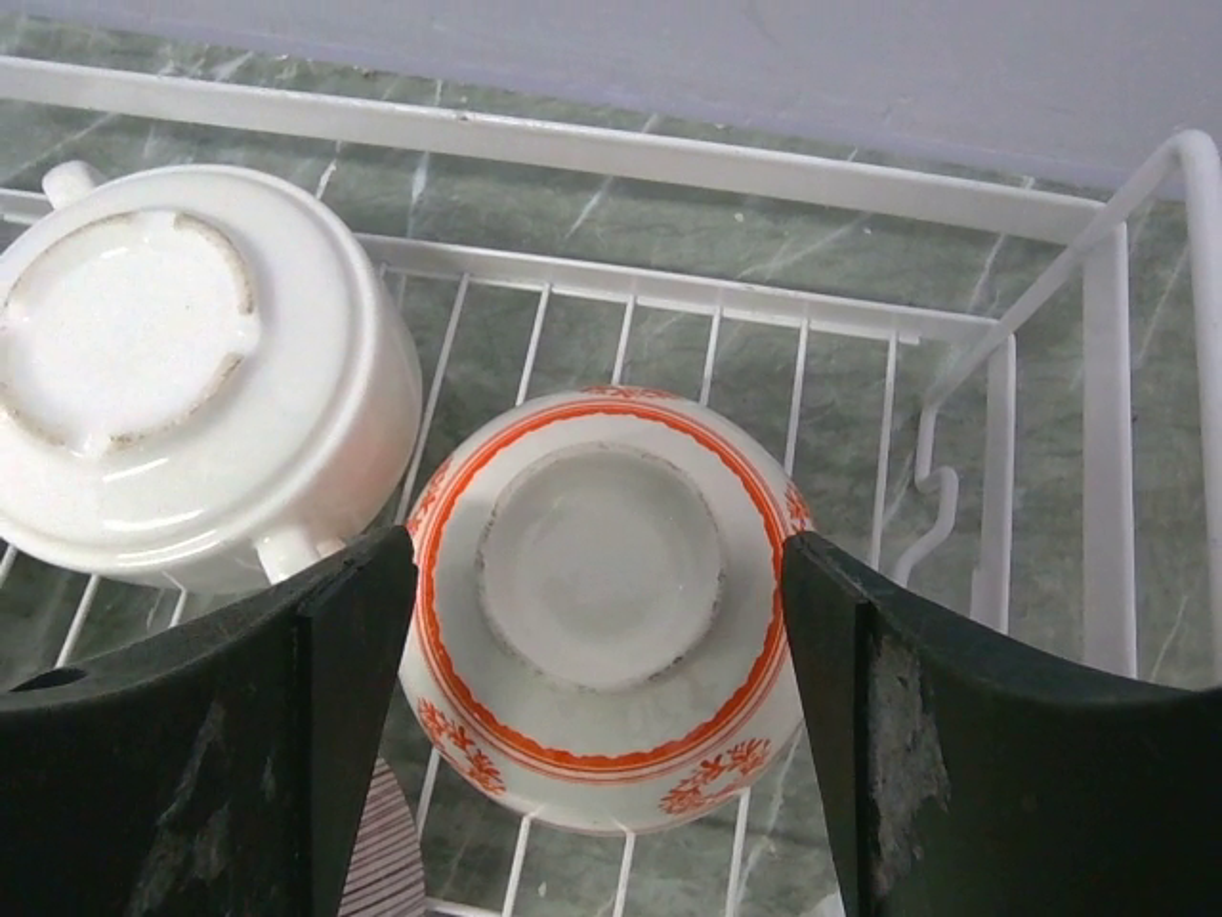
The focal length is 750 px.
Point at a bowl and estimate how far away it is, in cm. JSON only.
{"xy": [596, 669], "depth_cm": 13.8}
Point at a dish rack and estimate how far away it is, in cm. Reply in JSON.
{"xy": [1093, 230], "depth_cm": 16.1}
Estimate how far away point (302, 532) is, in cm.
17.2
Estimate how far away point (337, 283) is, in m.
0.179
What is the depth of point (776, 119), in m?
0.300
